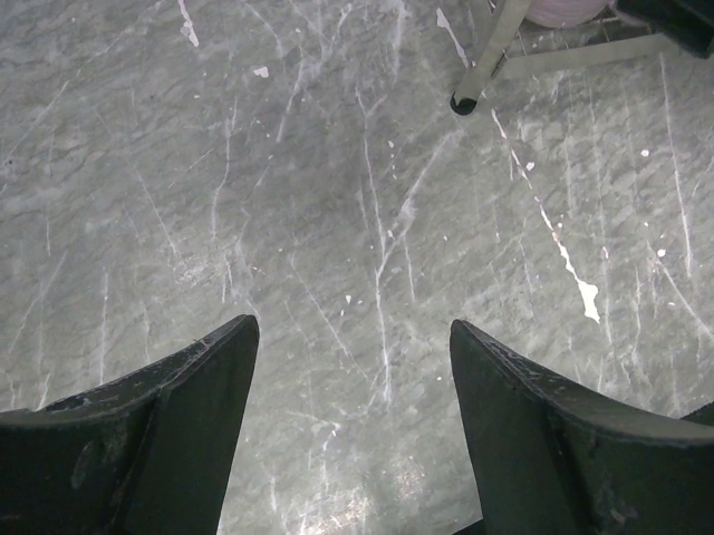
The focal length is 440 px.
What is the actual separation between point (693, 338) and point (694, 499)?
1.380ft

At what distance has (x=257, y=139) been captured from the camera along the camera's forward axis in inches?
15.32

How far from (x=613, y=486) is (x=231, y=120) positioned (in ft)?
1.295

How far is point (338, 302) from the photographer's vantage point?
37.3 centimetres

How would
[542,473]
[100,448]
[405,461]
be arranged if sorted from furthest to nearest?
1. [405,461]
2. [542,473]
3. [100,448]

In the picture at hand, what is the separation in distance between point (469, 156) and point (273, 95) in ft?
0.610

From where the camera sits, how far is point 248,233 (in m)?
0.378

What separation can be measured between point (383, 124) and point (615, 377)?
0.302m

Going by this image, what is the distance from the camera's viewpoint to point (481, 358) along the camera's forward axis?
0.424 ft

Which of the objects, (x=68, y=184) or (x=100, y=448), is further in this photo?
(x=68, y=184)

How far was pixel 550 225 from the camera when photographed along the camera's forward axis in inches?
15.37

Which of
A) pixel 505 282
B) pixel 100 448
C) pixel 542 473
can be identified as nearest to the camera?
pixel 100 448

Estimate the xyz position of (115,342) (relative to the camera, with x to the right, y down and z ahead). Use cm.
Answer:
(-20.0, 6.0, 36.0)

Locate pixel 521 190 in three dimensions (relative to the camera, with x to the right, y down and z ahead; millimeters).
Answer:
(150, -73, 394)

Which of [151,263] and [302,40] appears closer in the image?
[151,263]

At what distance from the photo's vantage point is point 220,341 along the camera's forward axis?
0.123 metres

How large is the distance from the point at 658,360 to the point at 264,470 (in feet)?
1.148

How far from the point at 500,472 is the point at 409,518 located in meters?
0.284

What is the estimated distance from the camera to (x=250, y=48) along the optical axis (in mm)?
400

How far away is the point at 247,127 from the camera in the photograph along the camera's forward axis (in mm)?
390

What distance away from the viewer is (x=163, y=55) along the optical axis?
39.6 cm

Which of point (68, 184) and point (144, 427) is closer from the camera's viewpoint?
point (144, 427)

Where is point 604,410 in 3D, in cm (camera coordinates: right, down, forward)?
(4.5, 2.6, 7.9)
